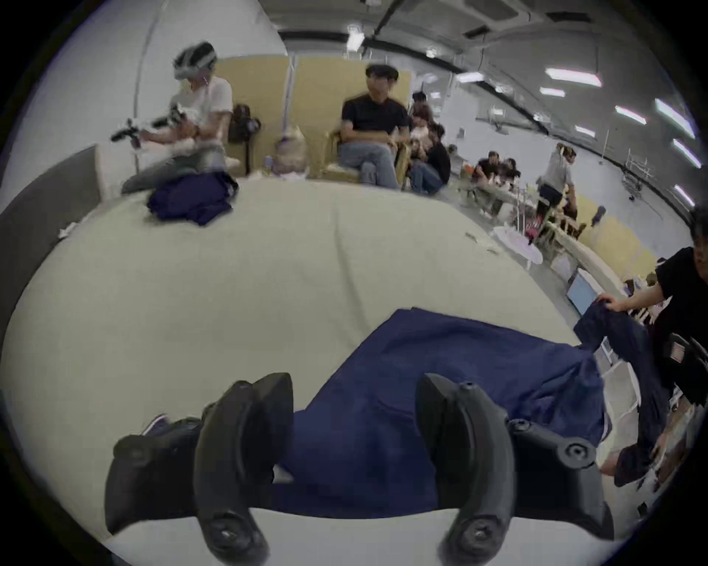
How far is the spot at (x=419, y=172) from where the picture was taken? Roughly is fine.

94 in

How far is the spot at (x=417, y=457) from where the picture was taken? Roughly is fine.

6 in

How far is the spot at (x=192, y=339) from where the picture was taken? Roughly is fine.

8 in

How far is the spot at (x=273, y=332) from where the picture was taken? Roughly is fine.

10 in

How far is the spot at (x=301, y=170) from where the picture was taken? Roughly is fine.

58 in

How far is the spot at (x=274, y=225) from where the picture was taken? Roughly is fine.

18 in

